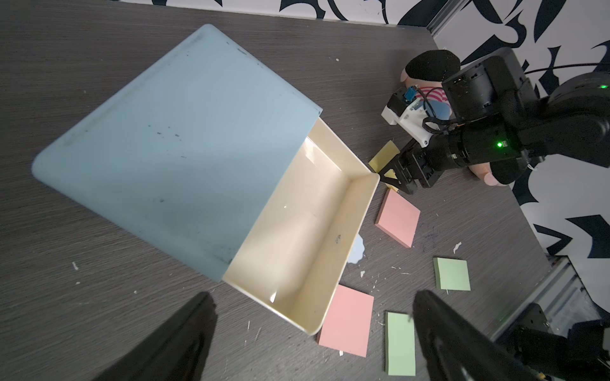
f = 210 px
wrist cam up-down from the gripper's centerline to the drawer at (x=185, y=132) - 2 inches up
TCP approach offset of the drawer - 4 inches
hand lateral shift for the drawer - 4 inches left
